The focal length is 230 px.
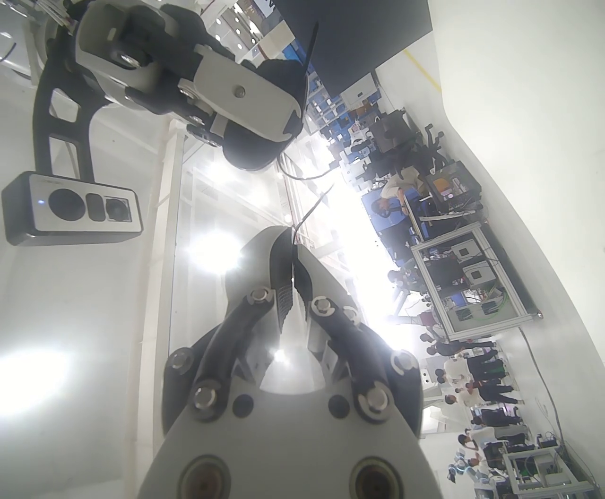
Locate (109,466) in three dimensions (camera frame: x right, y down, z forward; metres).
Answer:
(-2.463, 2.897, 2.676)

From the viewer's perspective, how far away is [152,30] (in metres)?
0.083

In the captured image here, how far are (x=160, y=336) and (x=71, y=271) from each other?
1597 mm

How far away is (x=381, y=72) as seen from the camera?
403.3 cm

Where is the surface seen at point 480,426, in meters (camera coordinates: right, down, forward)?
(3.464, 3.299, 3.841)

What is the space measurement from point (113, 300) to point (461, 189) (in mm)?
5006

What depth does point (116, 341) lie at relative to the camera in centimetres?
328.8

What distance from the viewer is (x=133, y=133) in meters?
4.631

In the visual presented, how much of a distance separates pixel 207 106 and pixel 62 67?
10.1 centimetres

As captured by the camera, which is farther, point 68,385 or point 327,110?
point 327,110

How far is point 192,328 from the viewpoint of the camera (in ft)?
12.997

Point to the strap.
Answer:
(314, 208)

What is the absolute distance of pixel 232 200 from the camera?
18.843ft

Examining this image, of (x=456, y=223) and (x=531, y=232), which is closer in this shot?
(x=531, y=232)

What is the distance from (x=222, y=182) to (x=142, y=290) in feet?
11.070

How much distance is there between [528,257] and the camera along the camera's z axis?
1911 millimetres

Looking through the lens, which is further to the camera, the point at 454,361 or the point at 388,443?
the point at 454,361

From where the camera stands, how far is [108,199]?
136mm
